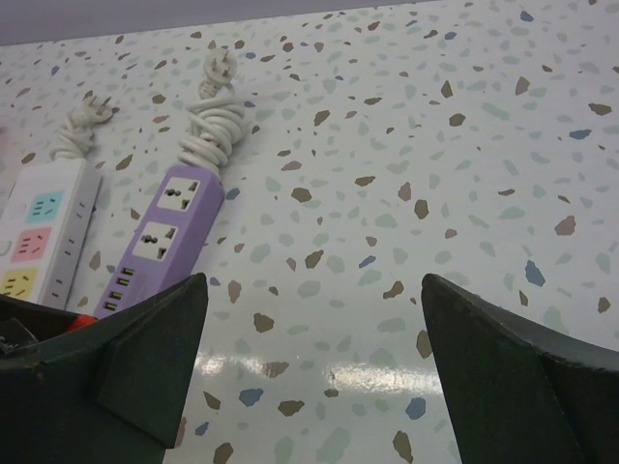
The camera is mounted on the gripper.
(1) Check whether the distance from the camera to the point at 40,85 exceeds 1000 millimeters. Return a boolean.
Solution: false
(2) Check whether the distance from the camera to the point at 335,425 exceeds 600 millimeters. Return a boolean.
Solution: false
(3) Check whether the distance from the camera to the point at 551,356 exceeds 200 millimeters. Return a boolean.
Solution: false
(4) Check whether the distance from the camera to the point at 352,19 exceeds 1000 millimeters. Return a boolean.
Solution: false
(5) Check whether the distance from the camera to the point at 534,297 exceeds 600 millimeters. Return a boolean.
Solution: false
(6) Check whether the distance from the camera to the point at 198,286 exceeds 300 millimeters. Return a boolean.
Solution: false
